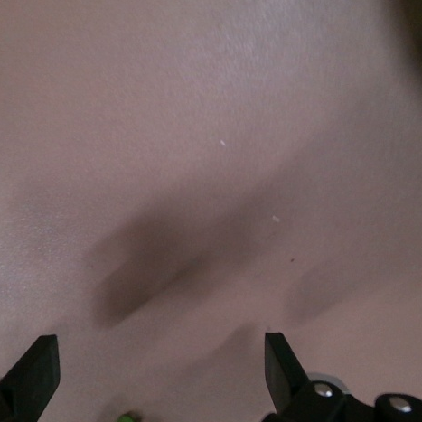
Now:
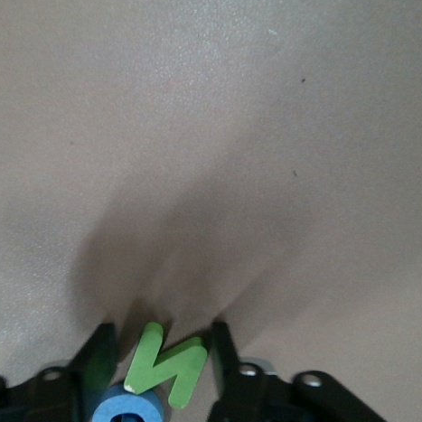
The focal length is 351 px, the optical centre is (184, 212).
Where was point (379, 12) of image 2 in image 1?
[363, 223]
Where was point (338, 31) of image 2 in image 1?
[328, 230]
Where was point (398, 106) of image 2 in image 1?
[363, 296]
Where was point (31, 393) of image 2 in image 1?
on the gripper
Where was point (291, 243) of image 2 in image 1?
[252, 381]
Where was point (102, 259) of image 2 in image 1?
[94, 359]
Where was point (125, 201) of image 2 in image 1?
[124, 320]
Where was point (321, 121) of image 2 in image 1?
[298, 294]
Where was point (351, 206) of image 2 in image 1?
[308, 364]
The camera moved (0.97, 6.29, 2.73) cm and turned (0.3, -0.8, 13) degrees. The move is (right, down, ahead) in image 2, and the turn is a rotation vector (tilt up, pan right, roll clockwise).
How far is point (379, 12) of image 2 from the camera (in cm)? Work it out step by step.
In image 1: (363, 223)
Lens distortion: small
Without the rotation = (363, 223) rotated by (-0.3, 0.8, -13) degrees = (367, 184)
Parallax in y = 184 − 12 = 172 px
Pixels from centre = 184 − 212 = -28 px
Depth = (focal length × move down − pixels from centre × move ahead) ÷ parallax = (351 × 6.29 − (-28) × 2.73) ÷ 172 = (2207.79 − (-76.44)) ÷ 172 = 2284.23 ÷ 172 = 13.3 cm
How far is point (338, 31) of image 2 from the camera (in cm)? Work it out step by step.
In image 1: (328, 230)
Lens distortion: small
Without the rotation = (328, 230) rotated by (-0.3, 0.8, -13) degrees = (334, 198)
Parallax in y = 198 − 31 = 167 px
Pixels from centre = 198 − 212 = -14 px
Depth = (focal length × move down − pixels from centre × move ahead) ÷ parallax = (351 × 6.29 − (-14) × 2.73) ÷ 167 = (2207.79 − (-38.22)) ÷ 167 = 2246.01 ÷ 167 = 13.4 cm
